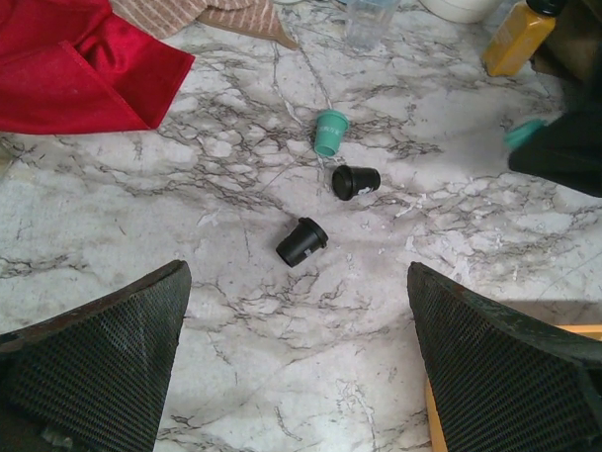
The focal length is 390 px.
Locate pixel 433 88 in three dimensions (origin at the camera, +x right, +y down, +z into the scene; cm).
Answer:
(17.0, -17.6, 49.3)

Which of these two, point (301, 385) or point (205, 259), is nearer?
point (301, 385)

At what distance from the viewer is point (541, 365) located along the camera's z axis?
65 millimetres

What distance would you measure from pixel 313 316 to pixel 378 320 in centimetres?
6.0

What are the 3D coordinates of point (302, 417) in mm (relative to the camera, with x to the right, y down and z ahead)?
(2, 156, 314)

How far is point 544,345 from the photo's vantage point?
0.07 m

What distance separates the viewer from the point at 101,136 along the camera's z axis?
1.297ft

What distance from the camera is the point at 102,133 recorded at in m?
0.39

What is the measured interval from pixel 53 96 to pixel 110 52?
9.5cm

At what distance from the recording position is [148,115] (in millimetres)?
410

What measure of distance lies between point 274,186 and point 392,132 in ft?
0.53

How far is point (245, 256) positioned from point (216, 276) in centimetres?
3.2

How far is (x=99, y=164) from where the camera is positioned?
382 millimetres

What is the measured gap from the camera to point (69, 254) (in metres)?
0.34

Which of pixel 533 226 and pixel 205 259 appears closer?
pixel 205 259

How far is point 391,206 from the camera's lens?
0.41m

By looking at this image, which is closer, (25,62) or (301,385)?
(301,385)

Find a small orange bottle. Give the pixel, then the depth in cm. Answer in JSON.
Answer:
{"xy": [519, 35], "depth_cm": 45.8}
